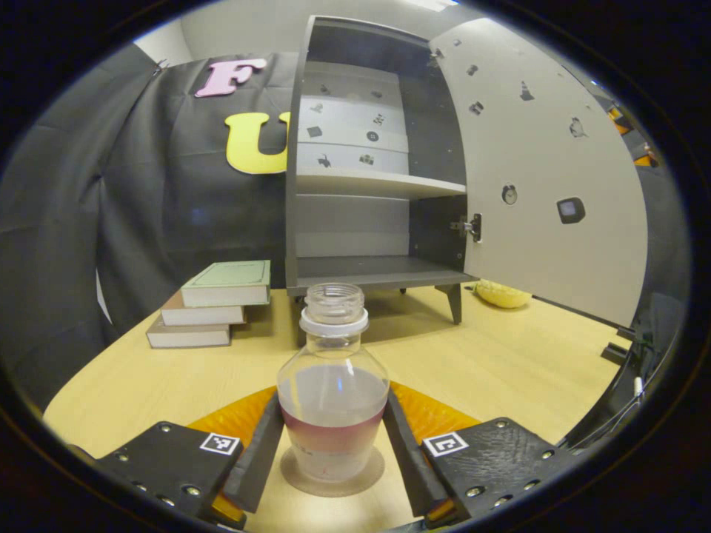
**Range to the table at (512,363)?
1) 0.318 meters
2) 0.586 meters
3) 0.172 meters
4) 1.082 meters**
1

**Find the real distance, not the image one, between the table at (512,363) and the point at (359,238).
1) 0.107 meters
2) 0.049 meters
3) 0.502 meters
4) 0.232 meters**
3

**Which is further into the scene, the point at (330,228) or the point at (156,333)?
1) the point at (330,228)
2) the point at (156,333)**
1

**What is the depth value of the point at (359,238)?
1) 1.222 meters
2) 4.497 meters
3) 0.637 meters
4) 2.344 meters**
3

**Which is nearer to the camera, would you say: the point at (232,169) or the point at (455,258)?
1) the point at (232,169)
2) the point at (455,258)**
2

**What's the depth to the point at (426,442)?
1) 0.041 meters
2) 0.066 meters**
2

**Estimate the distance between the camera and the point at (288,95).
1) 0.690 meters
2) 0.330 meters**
1

